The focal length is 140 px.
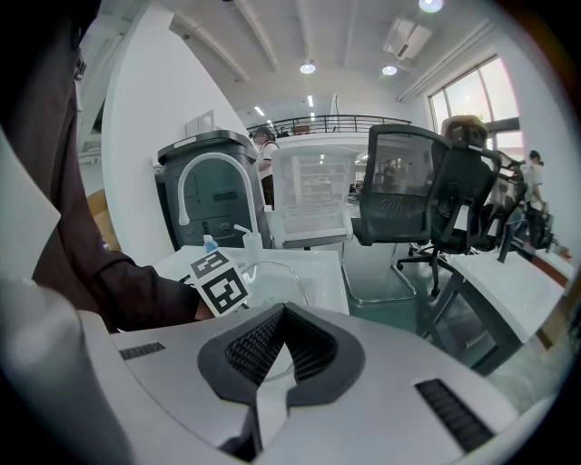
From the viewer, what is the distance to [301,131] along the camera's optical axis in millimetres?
4557

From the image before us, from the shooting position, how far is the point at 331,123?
169.64 inches

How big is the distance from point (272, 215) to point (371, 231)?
0.56m

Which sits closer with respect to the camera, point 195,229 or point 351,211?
point 195,229

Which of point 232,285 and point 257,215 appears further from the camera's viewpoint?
point 257,215

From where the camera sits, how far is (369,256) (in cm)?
124.2

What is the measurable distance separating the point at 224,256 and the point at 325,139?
608.0 centimetres

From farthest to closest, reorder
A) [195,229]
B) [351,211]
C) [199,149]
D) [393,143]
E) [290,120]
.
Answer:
[290,120] → [351,211] → [195,229] → [199,149] → [393,143]

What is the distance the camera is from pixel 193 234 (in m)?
0.71

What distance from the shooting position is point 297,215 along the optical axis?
31.31 inches

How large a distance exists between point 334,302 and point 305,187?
605 mm

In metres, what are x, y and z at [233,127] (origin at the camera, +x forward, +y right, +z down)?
(2.197, -1.040, -2.159)

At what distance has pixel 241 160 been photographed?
2.125 ft

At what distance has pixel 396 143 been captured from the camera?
1.484 feet

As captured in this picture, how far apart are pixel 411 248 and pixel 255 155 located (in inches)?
68.89

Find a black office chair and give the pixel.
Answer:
(427, 196)

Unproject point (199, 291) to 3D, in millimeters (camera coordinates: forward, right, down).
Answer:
(154, -113, 71)

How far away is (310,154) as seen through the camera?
1.926 ft
